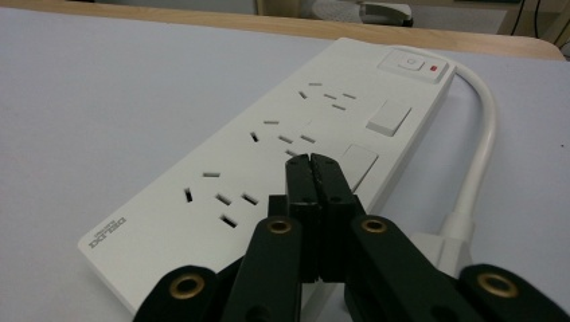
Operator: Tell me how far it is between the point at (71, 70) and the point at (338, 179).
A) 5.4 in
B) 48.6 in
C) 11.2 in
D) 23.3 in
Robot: C)
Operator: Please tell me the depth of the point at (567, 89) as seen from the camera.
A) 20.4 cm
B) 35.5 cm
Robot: A)
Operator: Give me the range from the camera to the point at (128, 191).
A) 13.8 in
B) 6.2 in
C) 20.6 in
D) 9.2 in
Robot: B)
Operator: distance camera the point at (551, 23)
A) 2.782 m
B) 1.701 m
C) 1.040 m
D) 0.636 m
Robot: C)
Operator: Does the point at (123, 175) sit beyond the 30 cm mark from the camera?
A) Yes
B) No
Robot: B)
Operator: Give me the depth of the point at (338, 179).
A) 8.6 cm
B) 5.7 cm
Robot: A)
